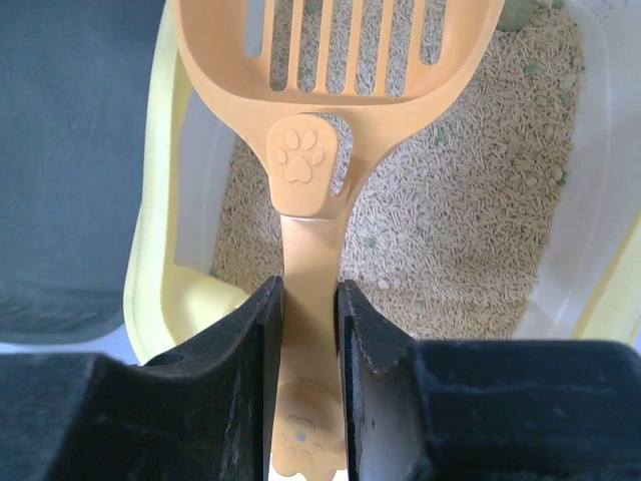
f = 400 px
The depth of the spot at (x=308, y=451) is 5.3 inches.
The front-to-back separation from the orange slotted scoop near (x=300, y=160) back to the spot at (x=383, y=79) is 1.2 inches.
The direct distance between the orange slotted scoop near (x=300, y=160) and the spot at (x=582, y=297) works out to 8.6 inches.
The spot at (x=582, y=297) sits 9.4 inches from the camera.
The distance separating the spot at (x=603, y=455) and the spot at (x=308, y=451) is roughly 4.8 inches.
